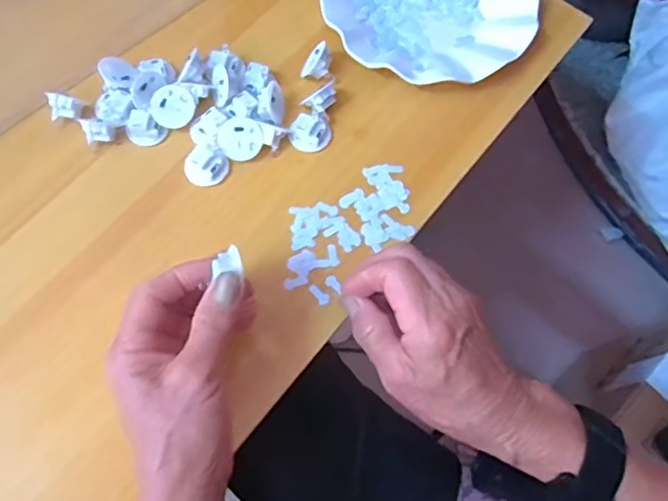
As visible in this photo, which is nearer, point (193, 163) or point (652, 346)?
point (193, 163)

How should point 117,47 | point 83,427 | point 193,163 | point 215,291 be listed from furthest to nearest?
point 117,47
point 193,163
point 83,427
point 215,291

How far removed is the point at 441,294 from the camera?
0.363 m

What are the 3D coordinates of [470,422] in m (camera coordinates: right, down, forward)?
(0.075, 0.096, 0.361)

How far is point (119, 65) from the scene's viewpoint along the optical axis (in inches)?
17.94

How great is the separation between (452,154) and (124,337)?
285 millimetres

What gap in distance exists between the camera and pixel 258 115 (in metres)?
0.463

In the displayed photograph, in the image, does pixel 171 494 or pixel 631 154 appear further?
pixel 631 154

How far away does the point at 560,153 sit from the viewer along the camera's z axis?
1102 millimetres

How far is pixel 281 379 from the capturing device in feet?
1.340

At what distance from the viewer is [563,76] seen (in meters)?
1.074

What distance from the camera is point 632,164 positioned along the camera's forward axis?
3.062 ft

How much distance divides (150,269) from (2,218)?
0.121m

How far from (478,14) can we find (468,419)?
0.355 meters

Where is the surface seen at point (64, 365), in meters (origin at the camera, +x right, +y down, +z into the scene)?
(-0.186, 0.079, 0.407)

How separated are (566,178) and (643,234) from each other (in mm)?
147

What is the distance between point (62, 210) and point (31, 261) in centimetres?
4.3

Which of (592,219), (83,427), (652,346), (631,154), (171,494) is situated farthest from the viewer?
(592,219)

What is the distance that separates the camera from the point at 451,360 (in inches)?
13.80

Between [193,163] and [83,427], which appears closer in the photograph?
[83,427]

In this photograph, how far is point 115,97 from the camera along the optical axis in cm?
45.1

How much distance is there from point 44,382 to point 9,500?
0.237 ft

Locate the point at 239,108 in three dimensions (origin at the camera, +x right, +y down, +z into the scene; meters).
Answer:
(-0.075, -0.111, 0.463)
